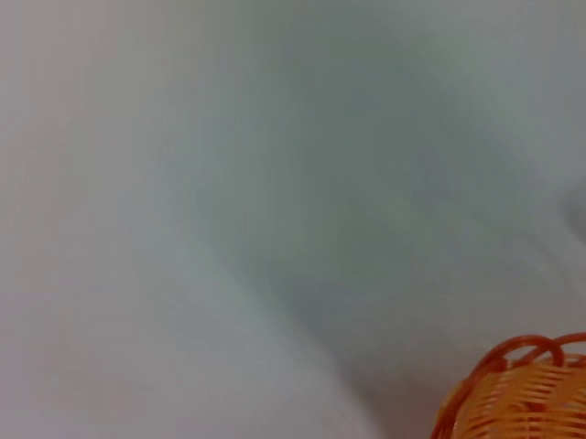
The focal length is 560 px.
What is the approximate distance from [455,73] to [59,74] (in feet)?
0.66

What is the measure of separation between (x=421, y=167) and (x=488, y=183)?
0.03 meters

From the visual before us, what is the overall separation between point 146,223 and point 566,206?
0.676 ft

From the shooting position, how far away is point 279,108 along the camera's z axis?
0.28m

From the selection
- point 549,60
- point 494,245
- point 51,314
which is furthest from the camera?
point 549,60

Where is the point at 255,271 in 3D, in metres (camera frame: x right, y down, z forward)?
(-0.014, 0.022, 0.255)

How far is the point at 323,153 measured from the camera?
0.28m

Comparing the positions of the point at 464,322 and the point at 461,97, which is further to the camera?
the point at 461,97

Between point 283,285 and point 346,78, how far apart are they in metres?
0.11

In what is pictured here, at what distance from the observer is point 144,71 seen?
0.911 feet

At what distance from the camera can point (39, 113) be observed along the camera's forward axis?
10.46 inches

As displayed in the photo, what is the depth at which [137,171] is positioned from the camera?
10.34 inches

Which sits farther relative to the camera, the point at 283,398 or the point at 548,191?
the point at 548,191

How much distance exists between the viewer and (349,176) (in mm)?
274

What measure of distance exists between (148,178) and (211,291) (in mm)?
61

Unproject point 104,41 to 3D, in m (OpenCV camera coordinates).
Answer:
(-0.090, -0.090, 0.280)

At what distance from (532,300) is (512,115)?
0.10 m

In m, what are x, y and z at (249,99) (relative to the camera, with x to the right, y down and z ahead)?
(-0.019, -0.062, 0.280)

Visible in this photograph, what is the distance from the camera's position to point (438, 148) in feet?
0.93

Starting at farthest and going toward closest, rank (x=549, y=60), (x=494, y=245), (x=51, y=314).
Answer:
(x=549, y=60), (x=494, y=245), (x=51, y=314)

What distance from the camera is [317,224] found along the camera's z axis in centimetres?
26.5

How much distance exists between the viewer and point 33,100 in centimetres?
26.7

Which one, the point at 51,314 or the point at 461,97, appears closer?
the point at 51,314
